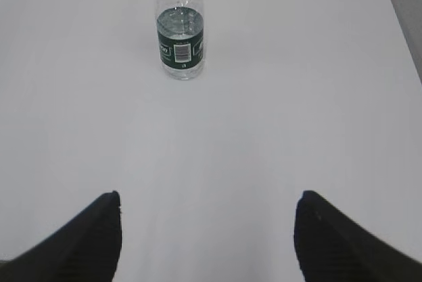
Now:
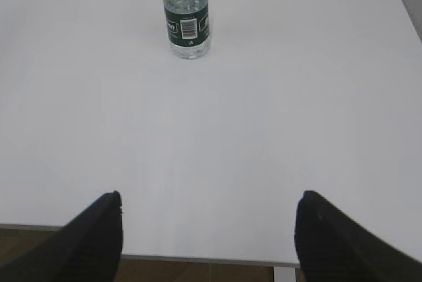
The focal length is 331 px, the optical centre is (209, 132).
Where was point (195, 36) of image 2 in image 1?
[189, 59]
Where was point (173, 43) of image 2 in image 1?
[166, 64]
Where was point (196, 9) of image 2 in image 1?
[190, 35]
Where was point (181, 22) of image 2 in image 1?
[175, 46]
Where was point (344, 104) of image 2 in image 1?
[337, 137]
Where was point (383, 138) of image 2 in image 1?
[374, 176]
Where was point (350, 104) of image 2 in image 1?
[343, 137]
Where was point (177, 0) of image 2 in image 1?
[171, 25]
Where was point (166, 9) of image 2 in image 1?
[160, 32]
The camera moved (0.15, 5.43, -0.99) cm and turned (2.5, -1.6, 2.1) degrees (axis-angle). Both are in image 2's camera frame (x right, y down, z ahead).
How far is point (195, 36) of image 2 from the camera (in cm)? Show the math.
Match in image 1: (189, 59)
Lens distortion: small
Corrected for the turn = (189, 59) rotated by (-2.5, 1.6, -2.1) degrees = (196, 75)
Disparity in y = 75 - 36 = 39 px
Pixels from centre = 75 - 132 = -57 px
Depth = (focal length * move down - pixels from centre * move ahead) / disparity = (331 * 5.43 - (-57) * (-0.99)) / 39 = (1797.33 - 56.43) / 39 = 1740.9 / 39 = 44.6 cm
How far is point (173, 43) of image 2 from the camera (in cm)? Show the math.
Match in image 1: (166, 64)
Lens distortion: small
Corrected for the turn = (166, 64) rotated by (-2.5, 1.6, -2.1) degrees = (173, 81)
Disparity in y = 81 - 43 = 38 px
Pixels from centre = 81 - 132 = -51 px
Depth = (focal length * move down - pixels from centre * move ahead) / disparity = (331 * 5.43 - (-51) * (-0.99)) / 38 = (1797.33 - 50.49) / 38 = 1746.84 / 38 = 46.0 cm
